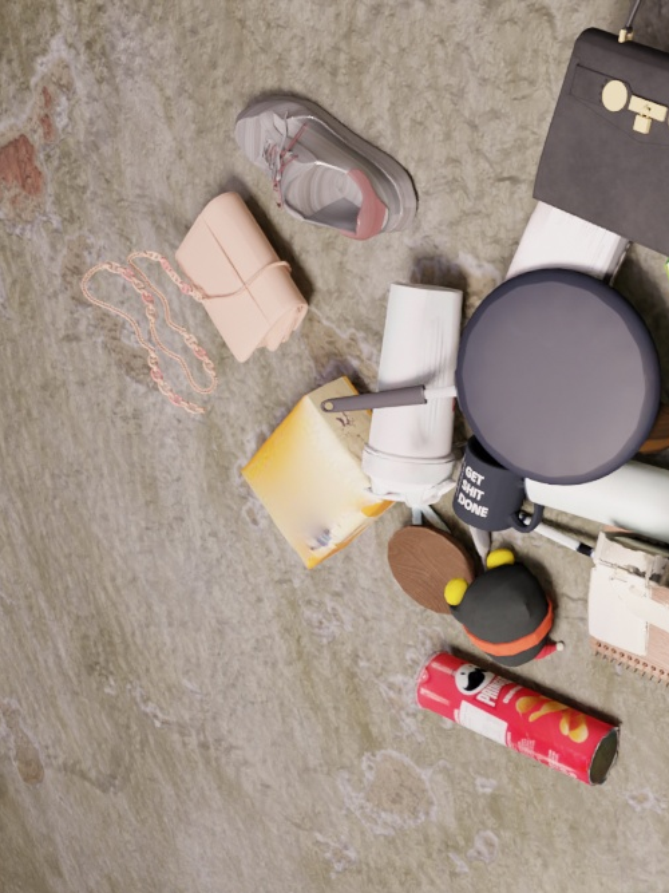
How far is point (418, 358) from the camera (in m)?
1.19
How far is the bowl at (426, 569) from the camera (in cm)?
136.7
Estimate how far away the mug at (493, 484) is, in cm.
124.6
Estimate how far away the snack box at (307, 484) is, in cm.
138.1
